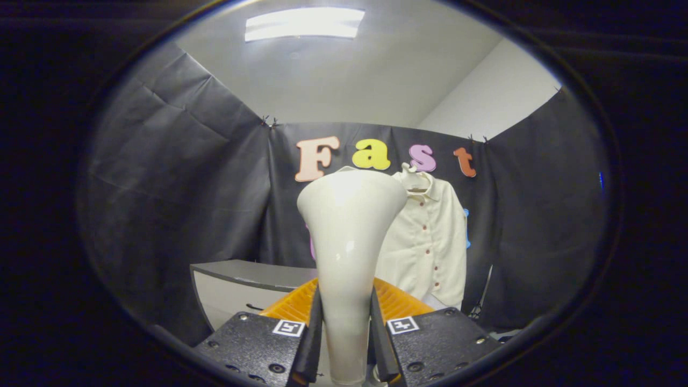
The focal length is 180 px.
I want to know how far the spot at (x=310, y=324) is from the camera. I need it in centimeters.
It's 7 centimeters away.

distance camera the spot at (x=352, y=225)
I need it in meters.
It's about 0.11 meters away.

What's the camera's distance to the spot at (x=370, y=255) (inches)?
4 inches or so.

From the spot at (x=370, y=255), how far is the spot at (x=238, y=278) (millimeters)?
Best guess: 434 millimeters.

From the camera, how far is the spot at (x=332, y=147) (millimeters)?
It's 1105 millimeters away.

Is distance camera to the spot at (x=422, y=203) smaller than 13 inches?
Nope.

